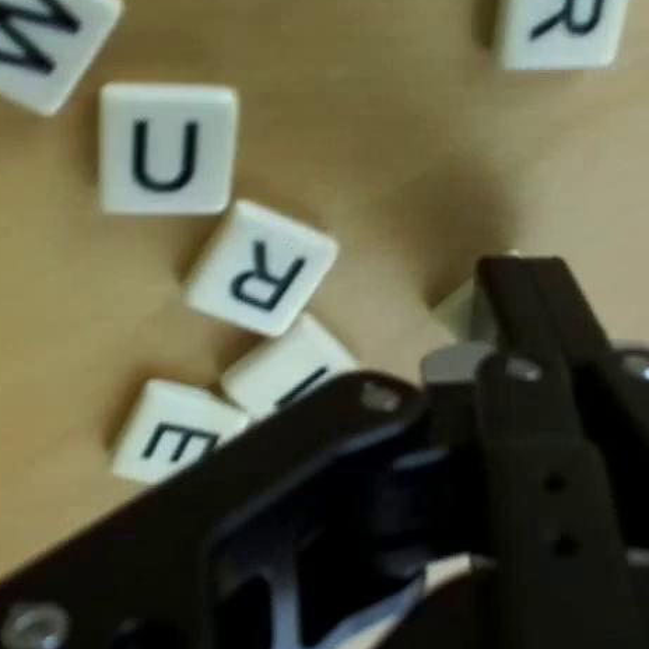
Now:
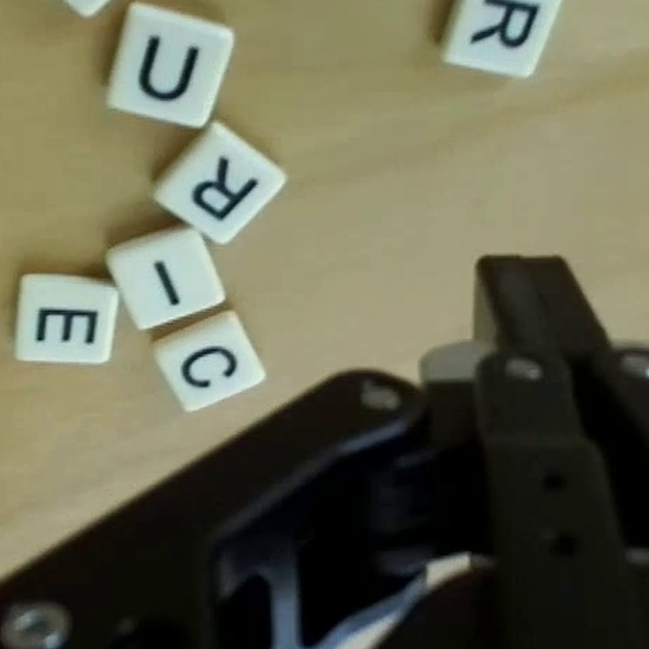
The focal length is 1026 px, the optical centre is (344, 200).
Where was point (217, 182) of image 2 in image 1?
[257, 270]
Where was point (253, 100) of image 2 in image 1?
[279, 166]
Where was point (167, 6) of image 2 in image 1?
[146, 80]
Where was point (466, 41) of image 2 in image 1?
[524, 39]
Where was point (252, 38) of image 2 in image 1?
[260, 94]
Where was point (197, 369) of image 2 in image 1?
hidden
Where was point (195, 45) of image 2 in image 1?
[192, 119]
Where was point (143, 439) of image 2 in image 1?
hidden
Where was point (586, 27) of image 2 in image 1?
out of view
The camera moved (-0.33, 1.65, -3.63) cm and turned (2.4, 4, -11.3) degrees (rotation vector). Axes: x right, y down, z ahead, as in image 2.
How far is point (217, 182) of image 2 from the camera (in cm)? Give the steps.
Same point in image 1: (257, 270)
Lens distortion: small
Corrected for the turn = (257, 270) rotated by (-2.4, -4, 11.3) degrees = (168, 288)
Shift in y = 288 - 182 = 106 px
Pixels from centre = 288 - 200 = 88 px
Depth = (focal length * move down - pixels from centre * move ahead) / shift = (1026 * 1.65 - 88 * (-3.63)) / 106 = (1692.9 - (-319.44)) / 106 = 2012.34 / 106 = 19.0 cm
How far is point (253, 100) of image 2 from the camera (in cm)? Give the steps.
Same point in image 1: (279, 166)
Lens distortion: small
Corrected for the turn = (279, 166) rotated by (-2.4, -4, 11.3) degrees = (211, 189)
Shift in y = 189 - 100 = 89 px
Pixels from centre = 189 - 200 = -11 px
Depth = (focal length * move down - pixels from centre * move ahead) / shift = (1026 * 1.65 - (-11) * (-3.63)) / 89 = (1692.9 - 39.93) / 89 = 1652.97 / 89 = 18.6 cm
